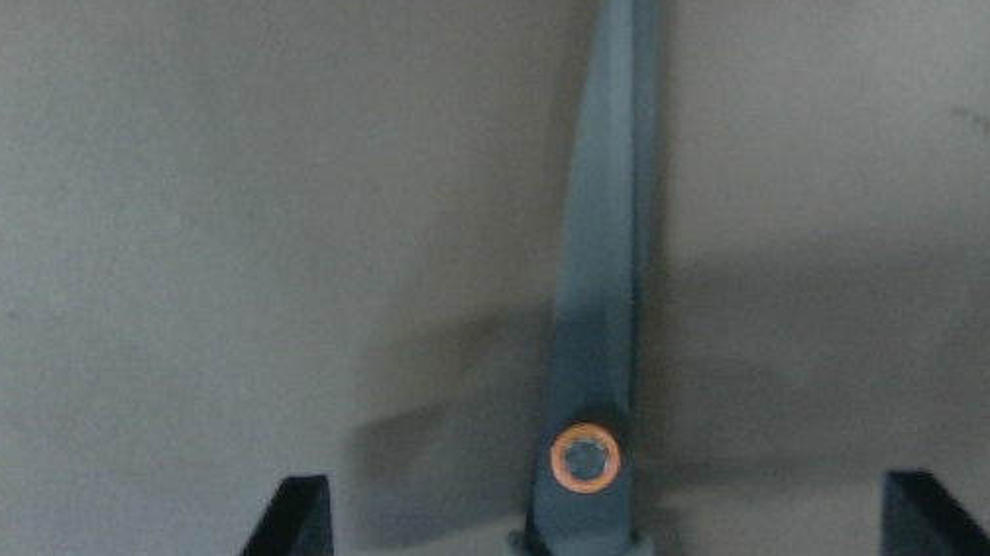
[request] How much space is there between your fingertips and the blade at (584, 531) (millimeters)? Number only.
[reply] 15
